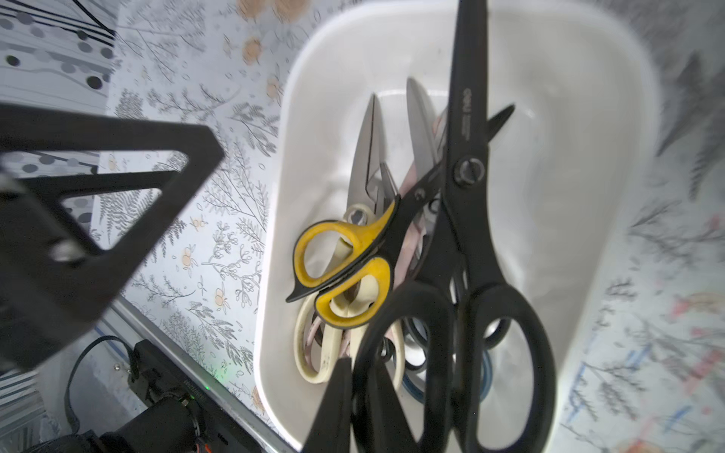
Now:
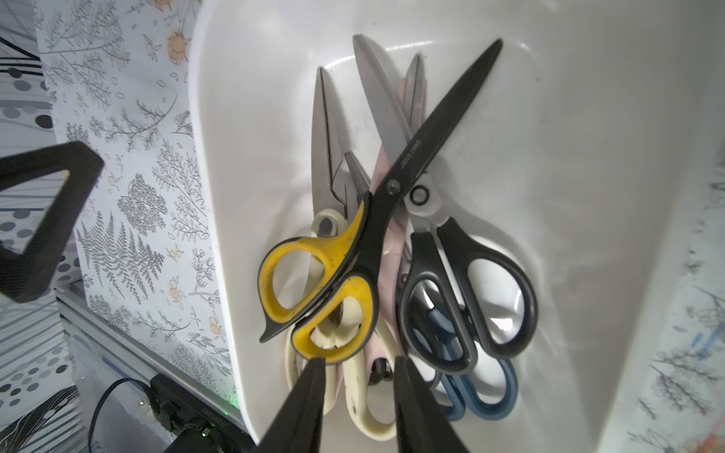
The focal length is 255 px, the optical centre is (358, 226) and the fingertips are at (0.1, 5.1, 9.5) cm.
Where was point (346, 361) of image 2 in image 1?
[354, 329]
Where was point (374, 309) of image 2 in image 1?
[389, 289]
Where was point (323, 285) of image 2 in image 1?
[351, 261]
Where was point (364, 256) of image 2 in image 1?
[389, 243]
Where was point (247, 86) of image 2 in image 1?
[320, 94]
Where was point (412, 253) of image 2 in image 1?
[421, 253]
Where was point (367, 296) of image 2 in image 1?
[386, 276]
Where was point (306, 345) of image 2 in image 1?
[326, 310]
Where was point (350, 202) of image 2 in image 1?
[379, 202]
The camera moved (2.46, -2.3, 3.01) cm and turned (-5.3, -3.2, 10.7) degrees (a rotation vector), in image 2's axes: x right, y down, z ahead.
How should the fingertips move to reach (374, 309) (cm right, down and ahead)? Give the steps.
Match in image 1: (389, 289)
Lens distortion: small
With the camera's turn undone = (389, 289) rotated by (5.3, 3.2, -10.7) degrees = (412, 257)
Shift in y = 257 − 309 = -52 px
Pixels from centre = 257 − 226 = 31 px
Depth = (focal length × move down − pixels from centre × move ahead) / shift = (255 × (-2.3) − 31 × 3.01) / (-52) = (-586.5 − 93.31) / (-52) = -679.81 / (-52) = 13.1 cm
Right of the camera ≈ 0.8 cm
Down from the camera ≈ 4.0 cm
From the fingertips = (right, down, depth) − fingertips = (0.8, 4.0, 13.1) − (0.1, 5.1, 9.5) = (0.7, -1.1, 3.6) cm
Between the fingers? no
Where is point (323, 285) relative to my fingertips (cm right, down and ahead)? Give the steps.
Match in image 1: (351, 261)
Lens distortion: small
With the camera's turn undone = (351, 261) rotated by (5.3, 3.2, -10.7) degrees = (370, 237)
Shift in y = 237 − 285 = -48 px
Pixels from centre = 237 − 226 = 11 px
Depth = (focal length × move down − pixels from centre × move ahead) / shift = (255 × (-2.3) − 11 × 3.01) / (-48) = (-586.5 − 33.11) / (-48) = -619.61 / (-48) = 12.9 cm
Right of the camera ≈ -1.8 cm
Down from the camera ≈ 2.8 cm
From the fingertips = (right, down, depth) − fingertips = (-1.8, 2.8, 12.9) − (0.1, 5.1, 9.5) = (-1.9, -2.3, 3.4) cm
Between the fingers? no
